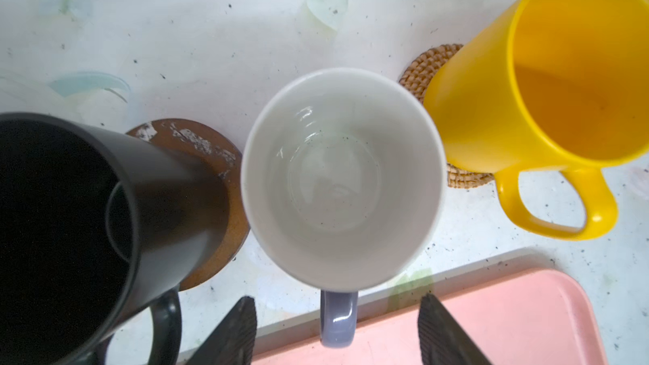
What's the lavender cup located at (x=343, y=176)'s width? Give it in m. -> ~0.085 meters
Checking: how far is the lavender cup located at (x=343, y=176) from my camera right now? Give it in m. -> ~0.200 meters
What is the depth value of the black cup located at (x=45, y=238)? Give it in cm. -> ~13.2 centimeters
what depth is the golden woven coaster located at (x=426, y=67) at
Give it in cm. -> ~21.6 centimeters
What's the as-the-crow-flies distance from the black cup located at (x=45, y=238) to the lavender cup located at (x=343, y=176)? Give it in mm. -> ~162 millimeters
